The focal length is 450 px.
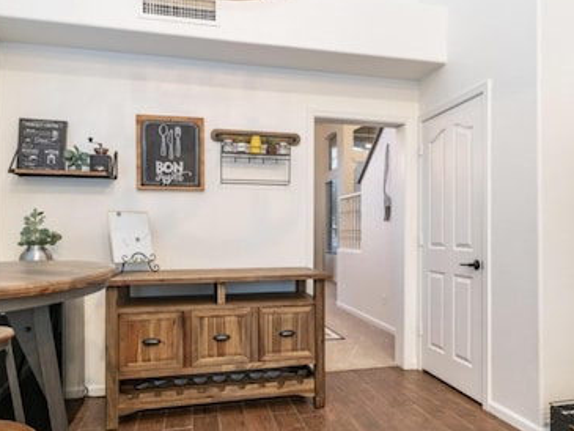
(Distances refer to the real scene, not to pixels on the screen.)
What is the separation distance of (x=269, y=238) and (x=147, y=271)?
0.95 metres

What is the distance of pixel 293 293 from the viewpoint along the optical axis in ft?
10.8

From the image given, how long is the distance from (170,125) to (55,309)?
4.90 ft

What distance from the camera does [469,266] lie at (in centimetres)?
306

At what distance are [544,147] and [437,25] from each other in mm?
1412

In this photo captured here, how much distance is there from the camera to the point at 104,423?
9.13 feet

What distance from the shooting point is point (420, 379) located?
347cm

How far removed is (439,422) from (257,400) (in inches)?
48.0

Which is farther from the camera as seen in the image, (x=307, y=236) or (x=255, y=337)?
(x=307, y=236)

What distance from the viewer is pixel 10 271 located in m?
1.51

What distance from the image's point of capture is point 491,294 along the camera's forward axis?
9.23ft

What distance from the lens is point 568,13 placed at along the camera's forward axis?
8.27 ft

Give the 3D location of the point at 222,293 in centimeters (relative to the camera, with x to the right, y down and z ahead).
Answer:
(-41, 51, 291)

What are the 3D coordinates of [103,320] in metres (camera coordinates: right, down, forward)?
(-1.34, 0.77, 3.34)

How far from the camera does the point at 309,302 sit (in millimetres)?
3000

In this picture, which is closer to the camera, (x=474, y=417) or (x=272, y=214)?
(x=474, y=417)

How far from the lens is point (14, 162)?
3.20 m

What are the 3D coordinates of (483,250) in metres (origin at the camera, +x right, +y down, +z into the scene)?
(1.31, 0.24, 2.90)

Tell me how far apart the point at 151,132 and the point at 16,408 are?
2075 millimetres

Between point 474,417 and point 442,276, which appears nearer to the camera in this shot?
point 474,417

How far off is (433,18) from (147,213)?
2.60 metres
